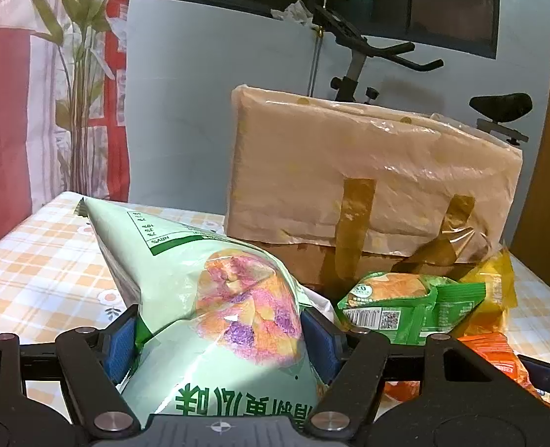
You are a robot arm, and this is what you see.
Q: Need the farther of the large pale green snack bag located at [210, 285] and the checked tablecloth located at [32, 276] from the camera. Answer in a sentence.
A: The checked tablecloth lies farther out.
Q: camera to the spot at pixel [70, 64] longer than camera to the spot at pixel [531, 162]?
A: no
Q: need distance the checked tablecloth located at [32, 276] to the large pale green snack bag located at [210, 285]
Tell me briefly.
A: Close to 354 mm.
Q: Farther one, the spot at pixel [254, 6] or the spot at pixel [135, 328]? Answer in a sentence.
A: The spot at pixel [254, 6] is the more distant one.
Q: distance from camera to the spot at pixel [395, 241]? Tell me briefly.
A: About 337 mm.
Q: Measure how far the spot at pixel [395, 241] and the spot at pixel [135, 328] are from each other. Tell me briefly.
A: Somewhere around 276 mm.
